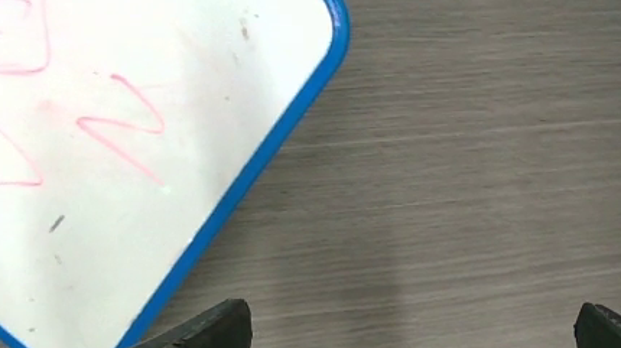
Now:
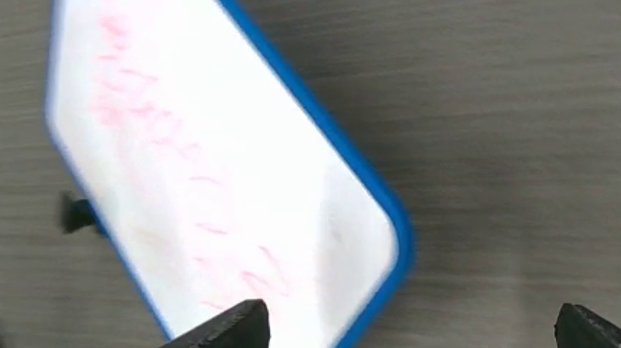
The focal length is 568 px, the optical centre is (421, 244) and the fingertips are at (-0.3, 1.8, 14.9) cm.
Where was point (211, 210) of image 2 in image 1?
[14, 42]
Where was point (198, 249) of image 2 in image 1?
out of view
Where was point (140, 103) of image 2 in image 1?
out of view
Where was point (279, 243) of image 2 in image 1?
[141, 64]
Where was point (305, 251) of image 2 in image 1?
[191, 65]
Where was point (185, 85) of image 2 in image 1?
out of view
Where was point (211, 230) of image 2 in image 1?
[11, 72]
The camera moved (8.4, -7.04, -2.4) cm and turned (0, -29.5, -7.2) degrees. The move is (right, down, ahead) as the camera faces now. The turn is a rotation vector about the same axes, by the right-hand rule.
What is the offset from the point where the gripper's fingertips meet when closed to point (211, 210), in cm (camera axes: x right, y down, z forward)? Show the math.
In image 1: (14, 42)
Lens distortion: small
Without the rotation = (14, 42) rotated by (0, 29.5, 7.2) degrees = (381, 53)
Parallax in x = 381 - 211 = 170 px
Pixels from centre = 381 - 421 = -40 px
Depth = (focal length * move right - pixels from centre * move ahead) / parallax = (568 * 8.4 - (-40) * (-2.4)) / 170 = (4771.2 - 96) / 170 = 4675.2 / 170 = 27.5 cm
Right of the camera = (x - centre x) * depth / focal length = (211 - 421) * 27.5 / 568 = -10.2 cm
Down from the camera = (y - centre y) * depth / focal length = (210 - 244) * 27.5 / 568 = -1.6 cm
From the fingertips = (right, down, depth) - fingertips = (-10.2, -1.6, 27.5) - (-0.3, 1.8, 14.9) = (-9.9, -3.4, 12.6) cm
Would closing now pinch that exact spot? no
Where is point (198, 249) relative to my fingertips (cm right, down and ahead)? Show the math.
In image 1: out of view, so can't triangulate
Depth by eye ~ 29.9 cm
Right of the camera = (x - centre x) * depth / focal length = (198 - 421) * 29.9 / 568 = -11.7 cm
Down from the camera = (y - centre y) * depth / focal length = (249 - 244) * 29.9 / 568 = 0.3 cm
From the fingertips = (right, down, depth) - fingertips = (-11.7, 0.3, 29.9) - (-0.3, 1.8, 14.9) = (-11.4, -1.5, 15.0) cm
Would closing now pinch that exact spot? no
